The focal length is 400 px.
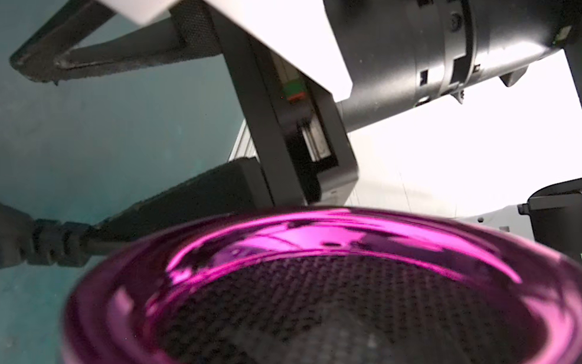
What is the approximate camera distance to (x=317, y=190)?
0.460 feet

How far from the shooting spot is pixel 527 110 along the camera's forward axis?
0.630m

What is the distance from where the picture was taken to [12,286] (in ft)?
0.659

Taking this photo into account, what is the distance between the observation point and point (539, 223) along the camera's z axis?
35.2cm

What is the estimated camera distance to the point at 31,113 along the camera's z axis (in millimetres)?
211

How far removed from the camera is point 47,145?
0.729 feet

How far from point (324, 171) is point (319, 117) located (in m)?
0.018

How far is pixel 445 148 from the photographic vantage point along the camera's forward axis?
69.8 cm

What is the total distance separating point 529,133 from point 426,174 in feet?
0.621

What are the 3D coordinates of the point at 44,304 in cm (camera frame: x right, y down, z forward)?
(-12.8, 6.0, 22.1)

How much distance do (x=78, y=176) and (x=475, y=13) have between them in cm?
22.4

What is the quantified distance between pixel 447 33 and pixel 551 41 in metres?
0.047

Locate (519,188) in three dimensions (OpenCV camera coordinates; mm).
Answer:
(449, 12, 734)

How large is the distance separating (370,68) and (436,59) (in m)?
0.027

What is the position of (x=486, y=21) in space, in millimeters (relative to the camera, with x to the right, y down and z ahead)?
(74, -57, 145)

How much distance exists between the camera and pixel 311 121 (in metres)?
0.141

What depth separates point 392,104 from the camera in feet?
0.513
